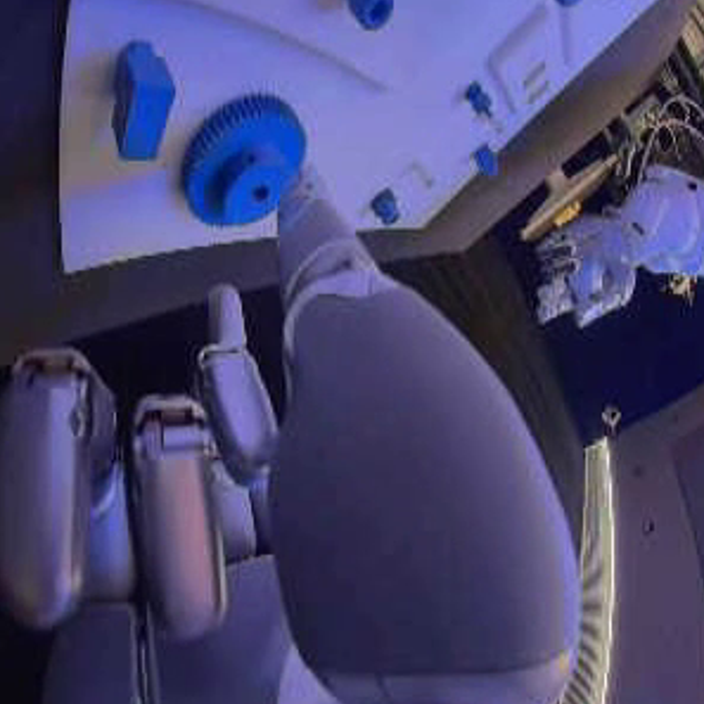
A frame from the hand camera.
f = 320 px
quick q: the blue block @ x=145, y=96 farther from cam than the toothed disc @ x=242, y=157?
No.
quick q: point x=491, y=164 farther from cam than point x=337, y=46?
Yes.
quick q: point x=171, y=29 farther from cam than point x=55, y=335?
No.
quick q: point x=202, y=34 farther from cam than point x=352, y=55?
No.
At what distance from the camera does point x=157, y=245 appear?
14.5 centimetres.
